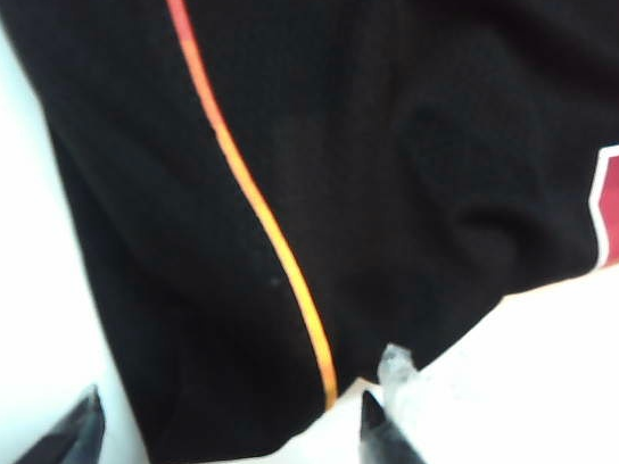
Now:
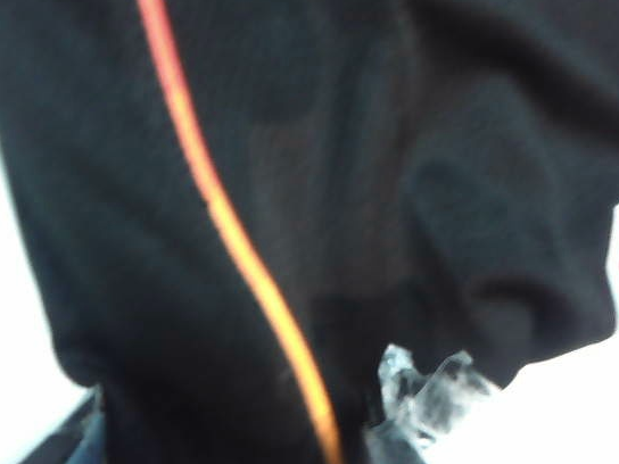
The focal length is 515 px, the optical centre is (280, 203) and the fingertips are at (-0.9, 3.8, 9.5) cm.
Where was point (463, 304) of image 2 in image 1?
[448, 231]
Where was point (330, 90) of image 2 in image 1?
[326, 42]
